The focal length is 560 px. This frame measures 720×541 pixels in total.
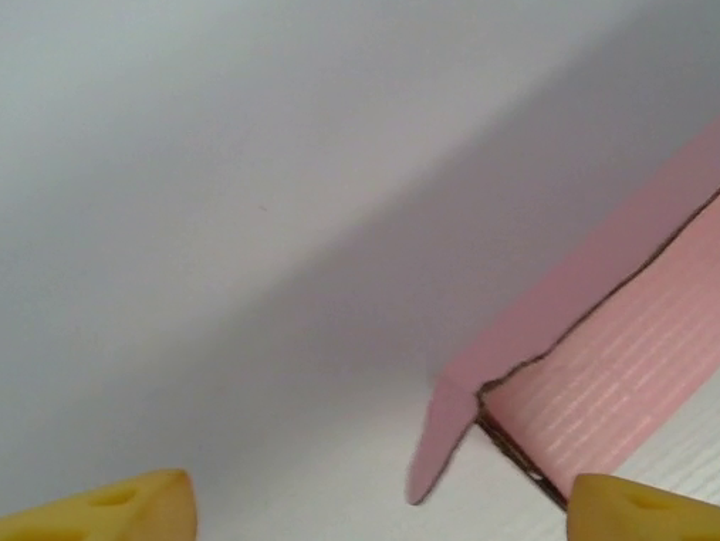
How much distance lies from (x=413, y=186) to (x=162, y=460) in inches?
6.54

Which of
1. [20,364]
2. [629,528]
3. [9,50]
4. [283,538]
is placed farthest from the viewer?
[9,50]

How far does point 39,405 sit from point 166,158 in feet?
0.421

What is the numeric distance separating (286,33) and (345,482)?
0.707 ft

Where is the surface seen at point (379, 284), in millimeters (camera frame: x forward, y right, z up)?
(250, 9, -6)

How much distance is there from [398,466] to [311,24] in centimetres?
21.5

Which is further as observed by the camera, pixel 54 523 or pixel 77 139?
pixel 77 139

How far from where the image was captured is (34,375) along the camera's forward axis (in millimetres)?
258

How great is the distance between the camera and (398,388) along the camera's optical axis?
0.787 feet

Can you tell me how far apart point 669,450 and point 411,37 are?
22.2cm

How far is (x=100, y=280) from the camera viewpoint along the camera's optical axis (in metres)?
0.264

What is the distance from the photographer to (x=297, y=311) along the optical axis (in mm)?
252

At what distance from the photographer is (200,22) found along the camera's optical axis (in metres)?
0.289

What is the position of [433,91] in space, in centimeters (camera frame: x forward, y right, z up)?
(26.8, 3.6, 8.5)

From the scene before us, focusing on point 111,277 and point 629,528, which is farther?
point 111,277

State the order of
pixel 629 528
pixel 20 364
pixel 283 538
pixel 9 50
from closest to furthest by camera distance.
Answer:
1. pixel 629 528
2. pixel 283 538
3. pixel 20 364
4. pixel 9 50

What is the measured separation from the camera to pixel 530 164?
0.255 metres

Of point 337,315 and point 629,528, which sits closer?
point 629,528

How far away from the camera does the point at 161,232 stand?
0.266 m

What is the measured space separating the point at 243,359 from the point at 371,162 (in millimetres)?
108

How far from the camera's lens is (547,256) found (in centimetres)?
24.5

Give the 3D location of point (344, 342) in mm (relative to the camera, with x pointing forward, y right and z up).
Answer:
(246, -7, -32)

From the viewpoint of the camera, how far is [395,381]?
24.1 centimetres
